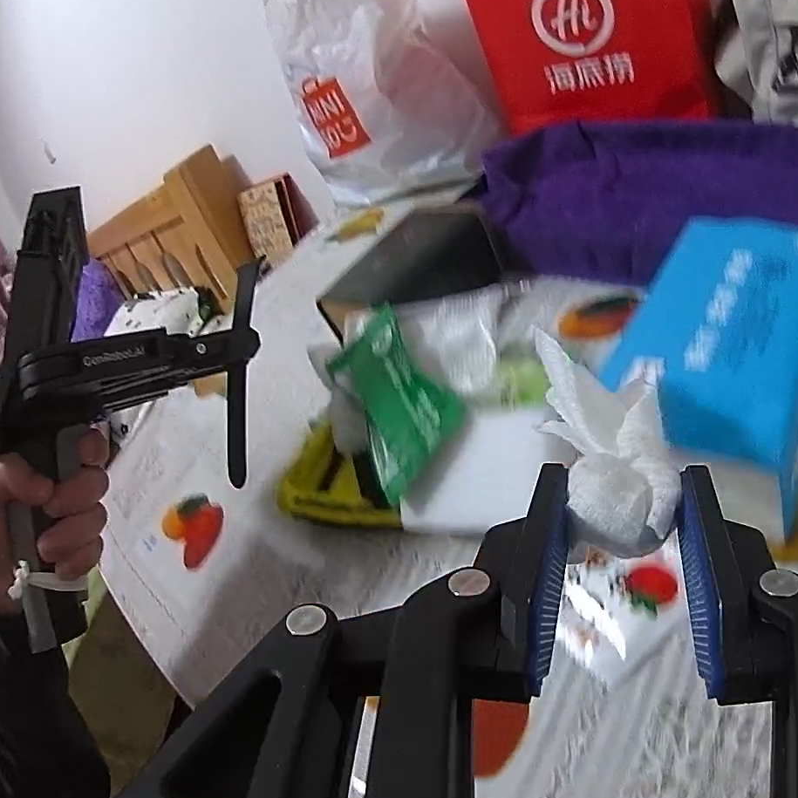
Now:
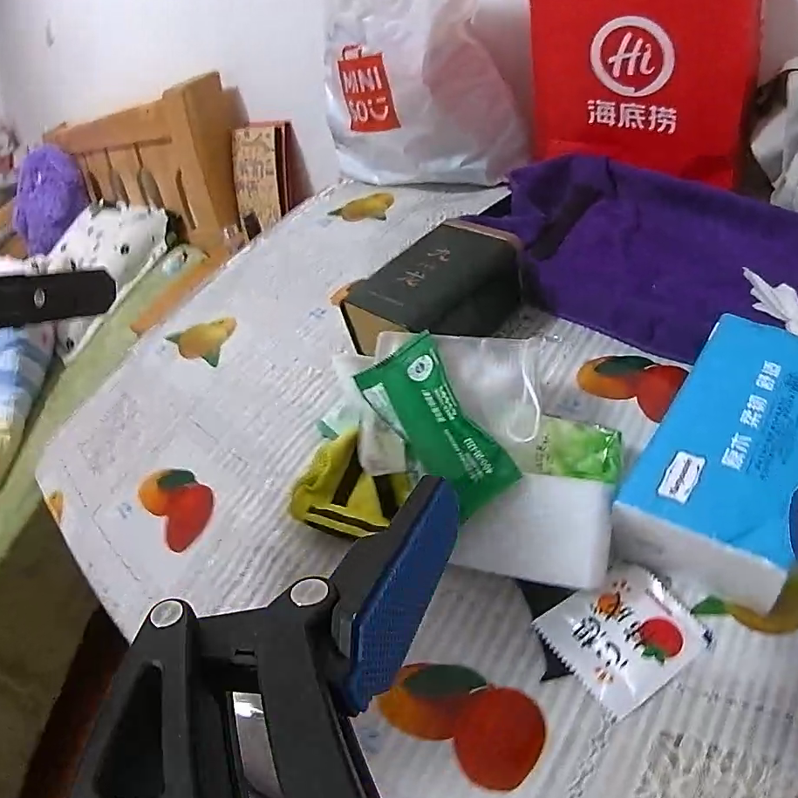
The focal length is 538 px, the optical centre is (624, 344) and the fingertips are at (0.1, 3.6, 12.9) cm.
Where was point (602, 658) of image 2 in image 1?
[584, 617]
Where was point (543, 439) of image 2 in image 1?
[505, 383]
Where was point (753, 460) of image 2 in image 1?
[722, 355]
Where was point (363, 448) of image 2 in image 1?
[336, 432]
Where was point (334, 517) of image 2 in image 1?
[317, 505]
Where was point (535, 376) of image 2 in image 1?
[495, 324]
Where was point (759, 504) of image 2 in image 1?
[735, 401]
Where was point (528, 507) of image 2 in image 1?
[474, 449]
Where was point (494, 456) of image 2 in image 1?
[443, 405]
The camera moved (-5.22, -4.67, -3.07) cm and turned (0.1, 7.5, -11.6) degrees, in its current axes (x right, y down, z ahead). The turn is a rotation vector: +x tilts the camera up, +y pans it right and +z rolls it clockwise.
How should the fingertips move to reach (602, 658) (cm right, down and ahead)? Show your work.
Match in image 1: (584, 617)
Lens distortion: large, but it has little effect on this depth
Without the rotation = (584, 617) rotated by (-0.1, -7.5, 11.6) degrees = (456, 604)
Disparity in x = 456 - 602 = -146 px
Pixels from centre = 456 - 624 = -168 px
Depth = (focal length · move right - pixels from centre · move ahead) / disparity = (538 · (-5.22) - (-168) · (-3.07)) / (-146) = (-2808.36 - 515.76) / (-146) = -3324.12 / (-146) = 22.8 cm
Right of the camera ≈ -1.1 cm
Down from the camera ≈ 15.2 cm
Offset = (right, down, depth) - fingertips = (-1.1, 15.2, 22.8) - (0.1, 3.6, 12.9) = (-1.2, 11.6, 9.9) cm
Would the fingertips close on that exact spot? no
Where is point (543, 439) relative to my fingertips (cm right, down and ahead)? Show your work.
Match in image 1: (505, 383)
Lens distortion: small
Without the rotation = (505, 383) rotated by (-0.1, -7.5, 11.6) degrees = (423, 352)
Disparity in x = 423 - 543 = -120 px
Pixels from centre = 423 - 624 = -201 px
Depth = (focal length · move right - pixels from centre · move ahead) / disparity = (538 · (-5.22) - (-201) · (-3.07)) / (-120) = (-2808.36 - 617.07) / (-120) = -3425.43 / (-120) = 28.5 cm
Right of the camera = (x - centre x) · depth / focal length = (543 - 624) · 28.5 / 538 = -4.3 cm
Down from the camera = (y - centre y) · depth / focal length = (439 - 344) · 28.5 / 538 = 5.0 cm
Offset = (right, down, depth) - fingertips = (-4.3, 5.0, 28.5) - (0.1, 3.6, 12.9) = (-4.4, 1.4, 15.6) cm
Would the fingertips close on that exact spot? no
